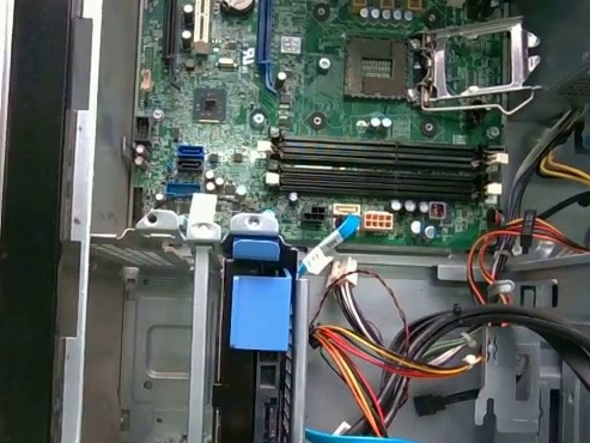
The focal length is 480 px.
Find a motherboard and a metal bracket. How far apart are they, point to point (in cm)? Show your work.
Motherboard: pixel (275, 108), depth ≈ 31.4 cm
Metal bracket: pixel (435, 42), depth ≈ 31.3 cm
Difference across the image ≈ 11.5 cm
Depth difference = 31.4 − 31.3 = 0.1 cm
Total distance = √(difference across the image² + depth difference²) = √(11.5² + 0.1²) = 11.5 cm
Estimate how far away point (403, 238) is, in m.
0.31
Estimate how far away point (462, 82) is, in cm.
31.7
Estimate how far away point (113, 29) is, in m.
0.26
